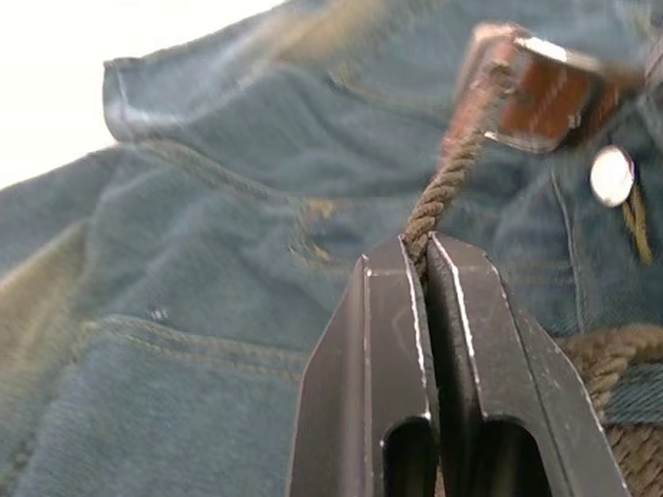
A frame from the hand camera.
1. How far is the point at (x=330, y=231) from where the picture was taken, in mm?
I'd estimate 230 mm.
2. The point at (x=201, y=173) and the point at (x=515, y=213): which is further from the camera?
The point at (x=201, y=173) is more distant.
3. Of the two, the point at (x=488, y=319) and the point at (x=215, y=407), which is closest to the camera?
The point at (x=488, y=319), it seems.
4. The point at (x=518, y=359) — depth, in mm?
It's 65 mm away.
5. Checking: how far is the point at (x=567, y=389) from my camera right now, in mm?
Around 64 mm.
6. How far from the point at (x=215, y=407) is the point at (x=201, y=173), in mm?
126 mm or so.
